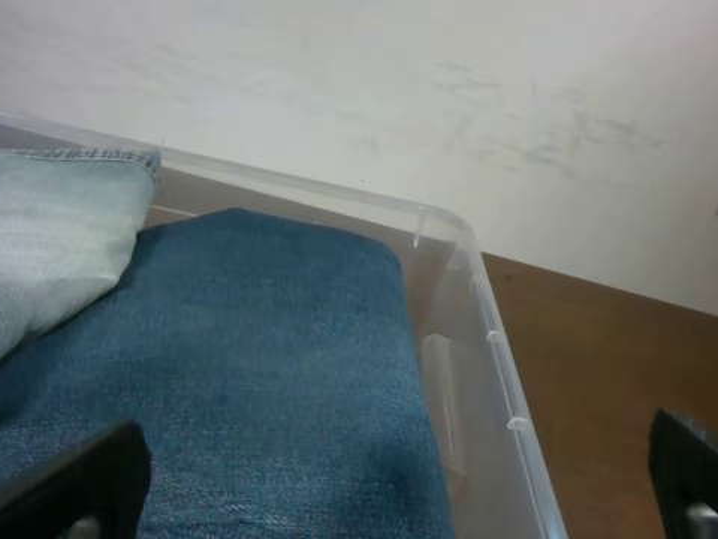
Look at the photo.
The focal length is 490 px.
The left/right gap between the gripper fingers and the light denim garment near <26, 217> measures 17.9 centimetres left.
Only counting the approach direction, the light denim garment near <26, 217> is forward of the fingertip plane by 15.8 centimetres.
